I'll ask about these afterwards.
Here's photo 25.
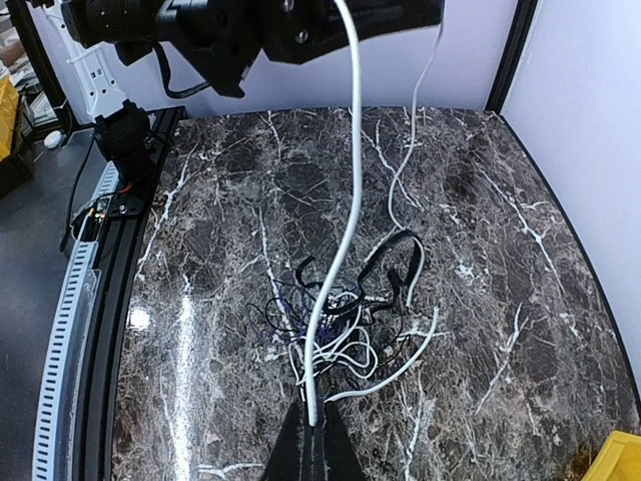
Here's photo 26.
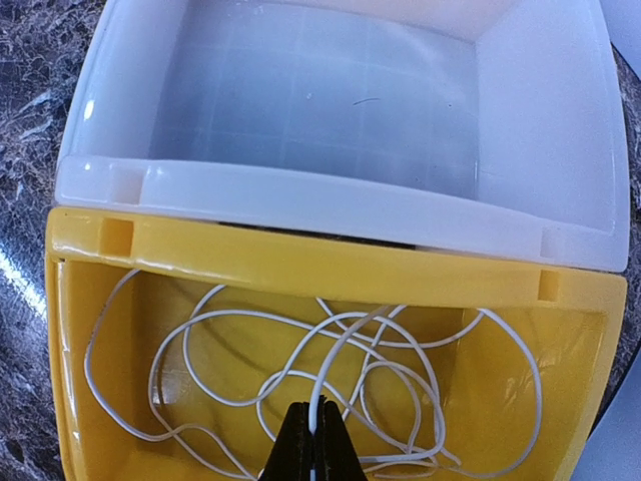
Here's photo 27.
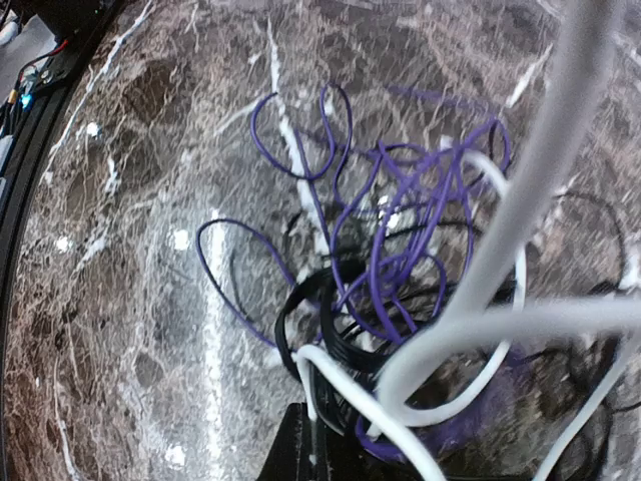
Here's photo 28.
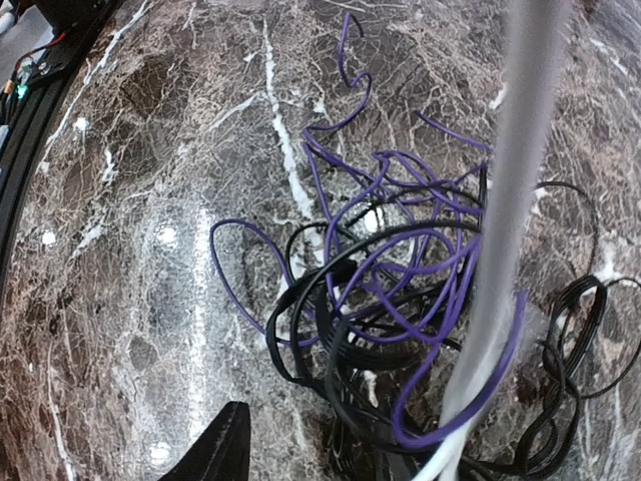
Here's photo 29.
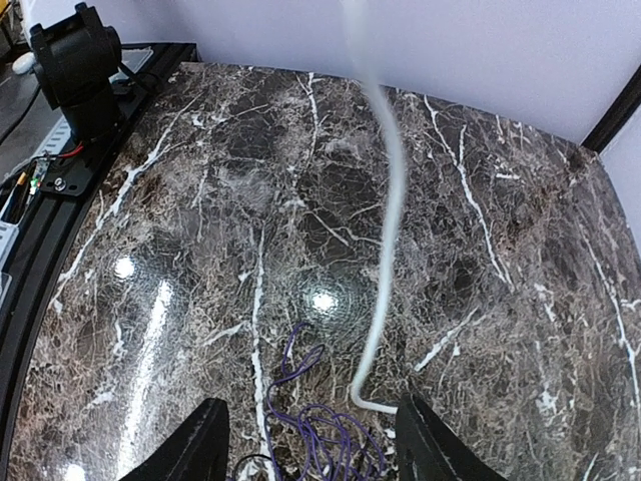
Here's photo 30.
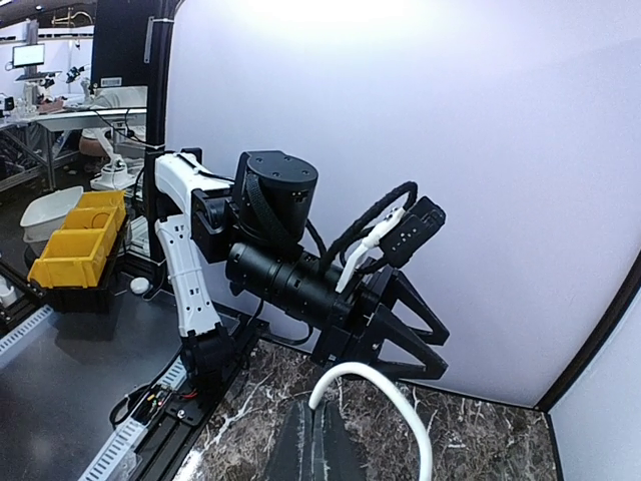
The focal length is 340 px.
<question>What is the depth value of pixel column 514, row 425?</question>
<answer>around 58.2 centimetres</answer>
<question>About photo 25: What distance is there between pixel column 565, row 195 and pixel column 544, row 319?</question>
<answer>around 27.6 centimetres</answer>
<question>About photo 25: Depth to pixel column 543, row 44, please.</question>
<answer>around 49.6 centimetres</answer>
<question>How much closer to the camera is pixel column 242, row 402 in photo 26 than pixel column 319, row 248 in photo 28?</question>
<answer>2.1 centimetres</answer>
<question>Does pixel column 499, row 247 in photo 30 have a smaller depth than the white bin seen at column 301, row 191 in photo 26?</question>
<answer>no</answer>
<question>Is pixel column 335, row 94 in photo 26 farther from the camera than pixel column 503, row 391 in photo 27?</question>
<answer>yes</answer>
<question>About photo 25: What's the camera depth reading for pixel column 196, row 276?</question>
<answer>around 43.9 centimetres</answer>
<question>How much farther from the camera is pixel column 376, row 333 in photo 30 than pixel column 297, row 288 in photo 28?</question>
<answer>10.2 centimetres</answer>
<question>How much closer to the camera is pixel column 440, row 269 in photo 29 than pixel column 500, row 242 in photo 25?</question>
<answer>16.8 centimetres</answer>
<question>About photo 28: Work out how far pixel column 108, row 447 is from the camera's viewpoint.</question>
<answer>around 13.0 centimetres</answer>
